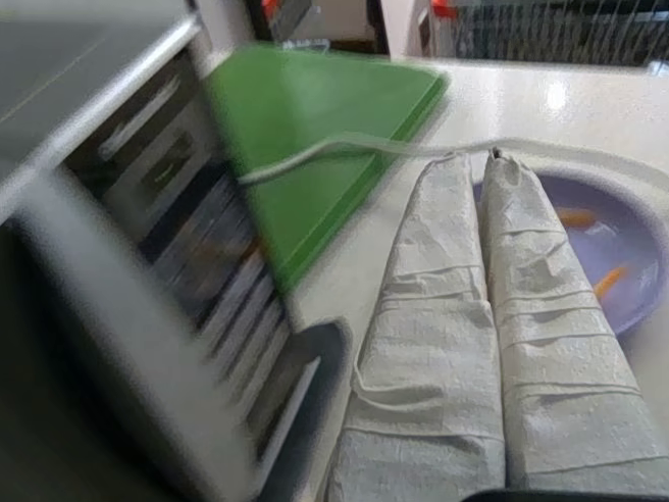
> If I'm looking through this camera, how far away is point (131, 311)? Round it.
11 inches.
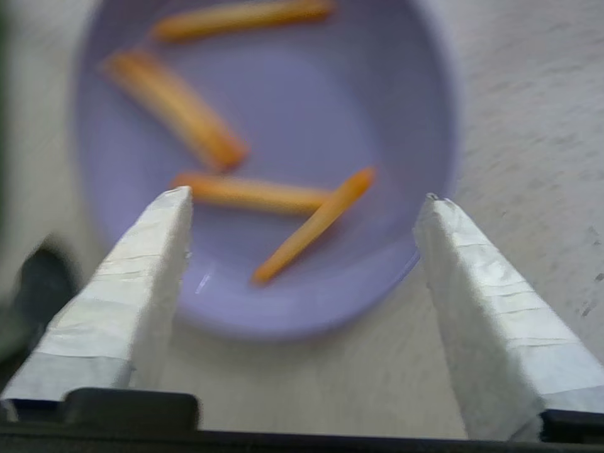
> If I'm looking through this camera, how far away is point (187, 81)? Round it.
8 inches.
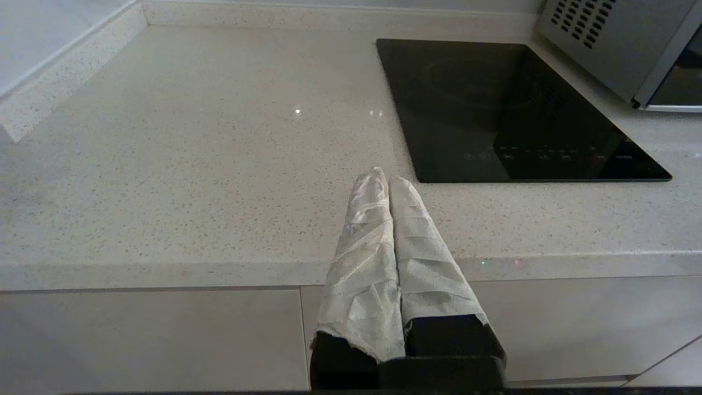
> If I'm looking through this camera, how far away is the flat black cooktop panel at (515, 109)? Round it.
21 inches.
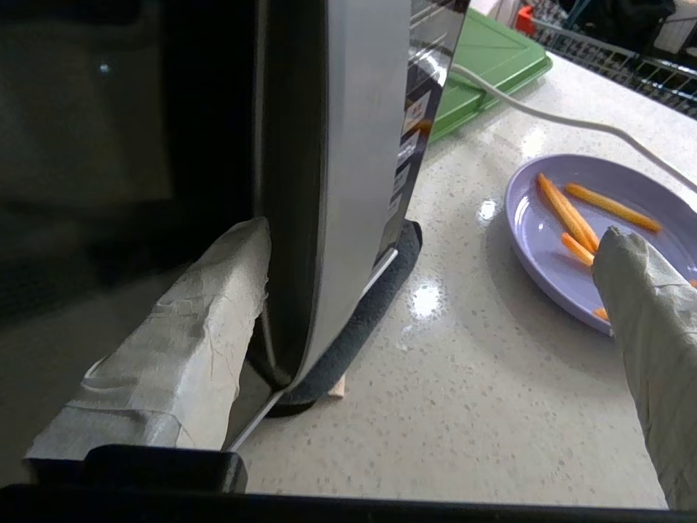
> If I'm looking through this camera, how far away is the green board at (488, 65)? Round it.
21 inches.
